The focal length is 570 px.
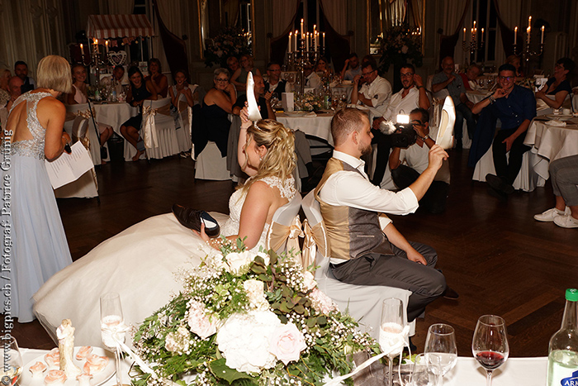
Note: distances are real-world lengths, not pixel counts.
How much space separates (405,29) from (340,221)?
10.7 metres

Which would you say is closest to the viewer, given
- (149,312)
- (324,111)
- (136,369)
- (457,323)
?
(136,369)

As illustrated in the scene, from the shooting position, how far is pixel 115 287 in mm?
2480

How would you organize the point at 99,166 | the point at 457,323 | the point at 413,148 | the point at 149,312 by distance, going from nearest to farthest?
the point at 149,312 < the point at 457,323 < the point at 413,148 < the point at 99,166

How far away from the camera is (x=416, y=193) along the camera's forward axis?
8.38ft

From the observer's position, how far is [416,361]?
1265 millimetres

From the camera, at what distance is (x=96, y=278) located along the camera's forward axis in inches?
99.0

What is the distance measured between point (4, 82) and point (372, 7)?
894 cm

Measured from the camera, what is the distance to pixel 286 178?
282cm

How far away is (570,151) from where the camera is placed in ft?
17.0

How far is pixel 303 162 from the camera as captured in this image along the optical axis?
6.14 metres

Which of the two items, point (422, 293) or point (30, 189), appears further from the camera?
point (30, 189)

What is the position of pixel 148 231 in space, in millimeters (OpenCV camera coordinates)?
(-657, 181, 2682)

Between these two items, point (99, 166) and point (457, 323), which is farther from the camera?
point (99, 166)

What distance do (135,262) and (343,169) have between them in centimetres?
103

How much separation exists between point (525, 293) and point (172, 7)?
1098 centimetres

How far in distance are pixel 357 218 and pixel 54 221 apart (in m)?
1.95

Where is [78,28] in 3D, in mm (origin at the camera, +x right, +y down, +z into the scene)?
(-4463, -3490, 12203)

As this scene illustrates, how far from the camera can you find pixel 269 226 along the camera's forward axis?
278 cm

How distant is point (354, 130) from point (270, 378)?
1.73 m

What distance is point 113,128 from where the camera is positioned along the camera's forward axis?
8.16 meters

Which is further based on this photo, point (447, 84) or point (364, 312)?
point (447, 84)

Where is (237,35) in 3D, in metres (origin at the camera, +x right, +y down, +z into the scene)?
(-1.09, -3.31, 12.14)
